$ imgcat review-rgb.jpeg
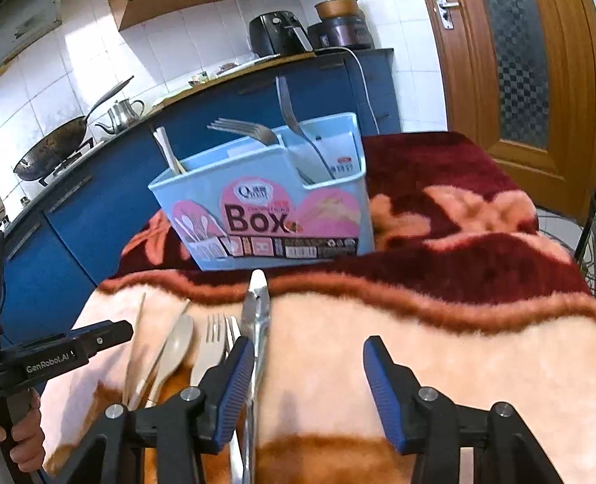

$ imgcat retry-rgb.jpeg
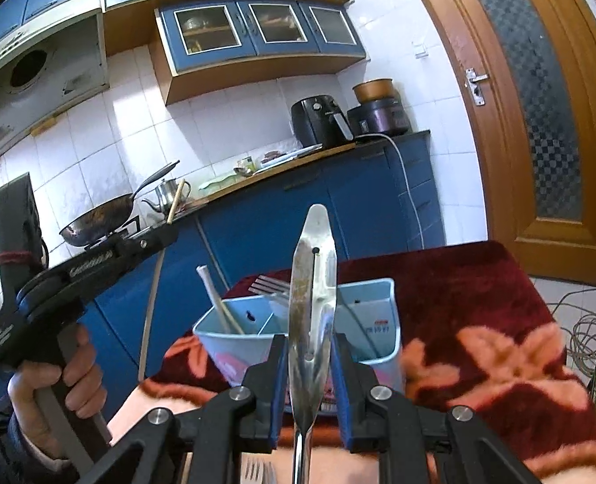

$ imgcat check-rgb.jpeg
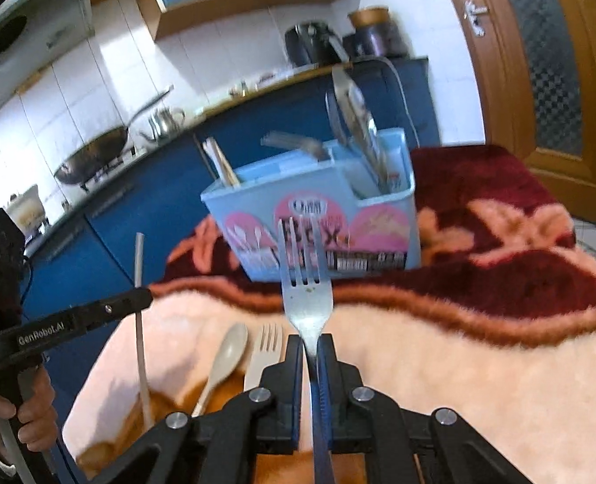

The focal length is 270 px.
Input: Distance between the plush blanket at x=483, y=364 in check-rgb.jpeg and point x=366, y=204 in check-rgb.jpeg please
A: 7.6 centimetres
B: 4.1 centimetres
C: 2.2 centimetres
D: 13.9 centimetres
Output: D
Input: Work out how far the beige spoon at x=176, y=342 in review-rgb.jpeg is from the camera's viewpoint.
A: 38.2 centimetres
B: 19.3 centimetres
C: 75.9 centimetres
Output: B
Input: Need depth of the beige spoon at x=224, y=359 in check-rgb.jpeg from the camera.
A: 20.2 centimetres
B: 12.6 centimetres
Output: A
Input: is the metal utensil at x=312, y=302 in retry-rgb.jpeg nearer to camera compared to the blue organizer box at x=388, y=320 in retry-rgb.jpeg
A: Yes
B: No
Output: A
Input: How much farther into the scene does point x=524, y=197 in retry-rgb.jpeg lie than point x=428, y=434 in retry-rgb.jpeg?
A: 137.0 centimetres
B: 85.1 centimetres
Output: B
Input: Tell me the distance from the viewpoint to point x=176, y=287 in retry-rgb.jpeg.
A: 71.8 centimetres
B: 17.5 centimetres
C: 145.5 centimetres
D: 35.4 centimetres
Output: A
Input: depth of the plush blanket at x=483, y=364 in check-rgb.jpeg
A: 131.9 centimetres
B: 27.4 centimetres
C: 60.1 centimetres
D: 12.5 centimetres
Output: D
